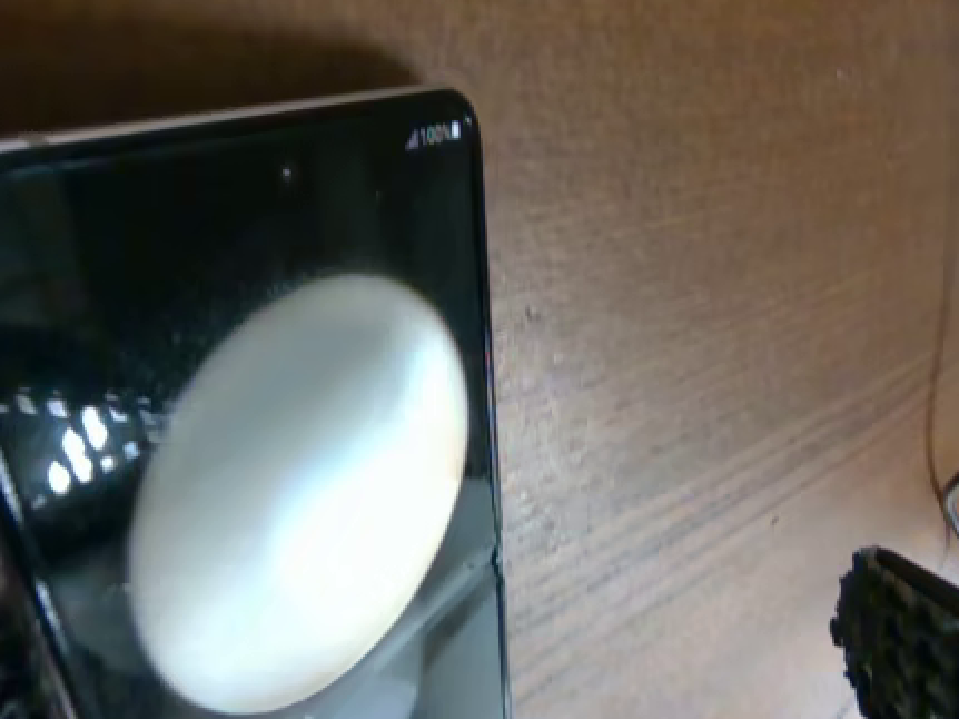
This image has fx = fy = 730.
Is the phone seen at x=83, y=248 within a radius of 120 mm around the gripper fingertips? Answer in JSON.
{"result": true}
